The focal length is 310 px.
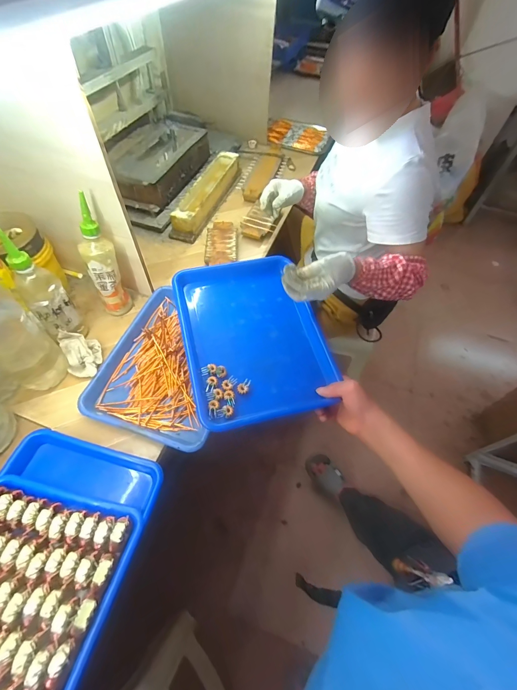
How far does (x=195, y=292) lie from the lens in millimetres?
613

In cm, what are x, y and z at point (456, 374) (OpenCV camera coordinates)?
(100.1, 15.0, 154.4)

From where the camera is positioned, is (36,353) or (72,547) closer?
(72,547)

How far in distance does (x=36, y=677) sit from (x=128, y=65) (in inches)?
45.76

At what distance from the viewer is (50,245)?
674 millimetres

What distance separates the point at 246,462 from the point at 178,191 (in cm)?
98.7

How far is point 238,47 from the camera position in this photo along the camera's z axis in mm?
1027

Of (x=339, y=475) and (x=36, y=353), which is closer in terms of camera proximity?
(x=36, y=353)

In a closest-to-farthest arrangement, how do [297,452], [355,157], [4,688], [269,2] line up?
1. [4,688]
2. [355,157]
3. [269,2]
4. [297,452]

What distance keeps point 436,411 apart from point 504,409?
0.820ft

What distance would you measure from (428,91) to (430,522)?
2.426 metres

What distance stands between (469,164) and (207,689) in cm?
240.6

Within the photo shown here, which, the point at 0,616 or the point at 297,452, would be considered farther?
the point at 297,452

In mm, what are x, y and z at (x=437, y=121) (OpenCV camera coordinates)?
(1151, -1433, 1964)

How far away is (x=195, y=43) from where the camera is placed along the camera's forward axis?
3.509ft

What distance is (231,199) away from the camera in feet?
3.200

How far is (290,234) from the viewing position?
1067 millimetres

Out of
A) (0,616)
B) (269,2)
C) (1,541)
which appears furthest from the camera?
(269,2)

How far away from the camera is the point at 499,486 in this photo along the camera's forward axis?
120.6 centimetres

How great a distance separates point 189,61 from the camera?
1.119m

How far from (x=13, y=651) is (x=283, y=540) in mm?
938

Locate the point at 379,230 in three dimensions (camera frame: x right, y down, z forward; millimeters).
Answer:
(258, -243, 650)

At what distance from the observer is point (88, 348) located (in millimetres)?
610
